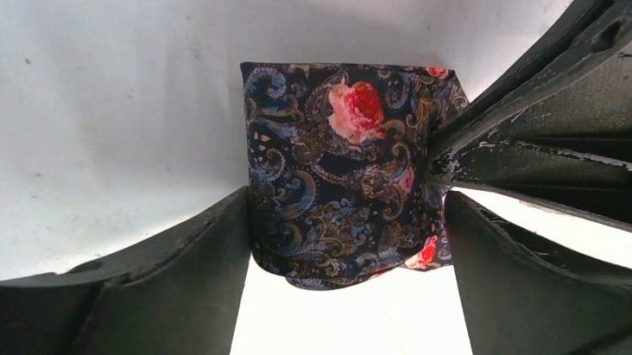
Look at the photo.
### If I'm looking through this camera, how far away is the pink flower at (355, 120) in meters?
I'd estimate 0.113 meters.

